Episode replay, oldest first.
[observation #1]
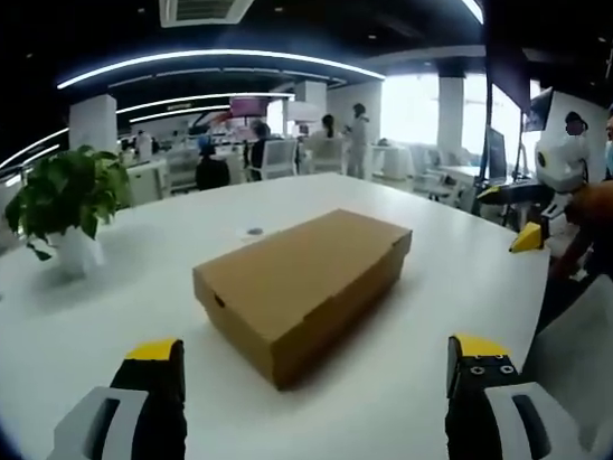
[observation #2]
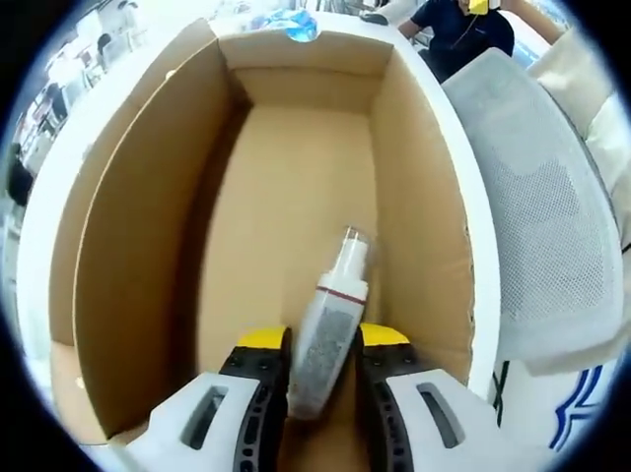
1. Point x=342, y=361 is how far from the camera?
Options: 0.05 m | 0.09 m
0.09 m
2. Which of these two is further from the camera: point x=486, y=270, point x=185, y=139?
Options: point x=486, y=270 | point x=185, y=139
point x=486, y=270
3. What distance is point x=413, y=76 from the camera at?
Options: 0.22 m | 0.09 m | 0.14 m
0.09 m
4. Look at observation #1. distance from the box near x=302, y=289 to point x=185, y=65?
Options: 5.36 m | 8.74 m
5.36 m
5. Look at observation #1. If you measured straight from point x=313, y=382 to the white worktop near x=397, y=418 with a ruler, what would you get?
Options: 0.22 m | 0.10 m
0.10 m
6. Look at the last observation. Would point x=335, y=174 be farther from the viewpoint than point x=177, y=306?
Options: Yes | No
Yes
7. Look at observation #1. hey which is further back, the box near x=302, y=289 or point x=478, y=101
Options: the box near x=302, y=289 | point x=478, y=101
point x=478, y=101
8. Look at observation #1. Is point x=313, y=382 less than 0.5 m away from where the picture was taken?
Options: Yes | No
Yes
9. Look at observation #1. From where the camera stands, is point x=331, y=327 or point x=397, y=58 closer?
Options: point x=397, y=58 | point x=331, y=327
point x=331, y=327
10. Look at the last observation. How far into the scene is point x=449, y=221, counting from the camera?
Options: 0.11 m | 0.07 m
0.07 m
